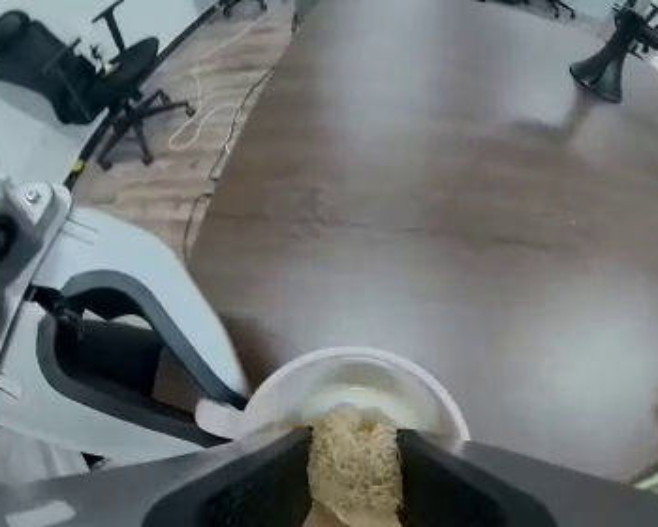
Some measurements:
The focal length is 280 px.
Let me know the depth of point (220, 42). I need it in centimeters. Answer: Approximately 199.1 cm
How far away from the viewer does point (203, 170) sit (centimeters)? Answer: Approximately 132.9 cm
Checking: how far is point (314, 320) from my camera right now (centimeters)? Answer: Approximately 19.4 cm
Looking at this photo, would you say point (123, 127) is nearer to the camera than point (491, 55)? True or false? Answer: False
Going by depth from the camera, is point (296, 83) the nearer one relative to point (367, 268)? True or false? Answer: False
